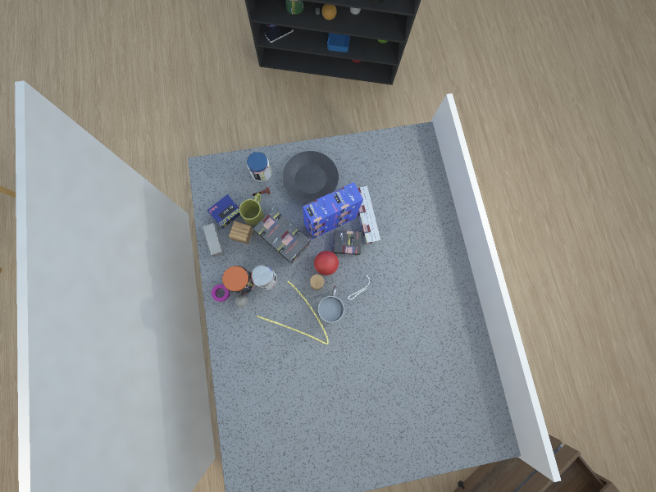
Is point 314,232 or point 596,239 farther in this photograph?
point 596,239

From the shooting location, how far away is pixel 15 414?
157.6 cm

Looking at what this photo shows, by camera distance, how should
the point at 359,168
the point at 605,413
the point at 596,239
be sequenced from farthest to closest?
1. the point at 596,239
2. the point at 605,413
3. the point at 359,168

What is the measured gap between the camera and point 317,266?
1.097 meters

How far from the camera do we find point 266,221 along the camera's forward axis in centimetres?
111.8

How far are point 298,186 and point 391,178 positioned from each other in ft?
1.088

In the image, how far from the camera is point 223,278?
3.320ft

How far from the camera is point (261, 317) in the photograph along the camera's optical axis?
111.2 centimetres

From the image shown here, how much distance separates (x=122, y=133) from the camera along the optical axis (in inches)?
73.58

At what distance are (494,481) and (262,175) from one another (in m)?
1.702

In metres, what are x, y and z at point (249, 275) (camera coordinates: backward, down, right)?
(-1.041, 0.088, -0.237)

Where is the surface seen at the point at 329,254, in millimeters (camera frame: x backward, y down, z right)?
(-1098, 27, 4)

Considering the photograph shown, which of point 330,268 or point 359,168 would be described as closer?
point 330,268

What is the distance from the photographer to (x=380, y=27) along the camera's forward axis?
168.8 centimetres

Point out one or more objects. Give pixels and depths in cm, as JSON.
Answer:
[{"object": "plate", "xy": [310, 176], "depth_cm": 121.7}, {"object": "jar", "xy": [259, 166], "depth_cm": 111.8}]

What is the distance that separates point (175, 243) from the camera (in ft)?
5.028

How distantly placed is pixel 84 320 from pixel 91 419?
0.231 meters

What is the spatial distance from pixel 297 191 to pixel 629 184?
1.939 meters
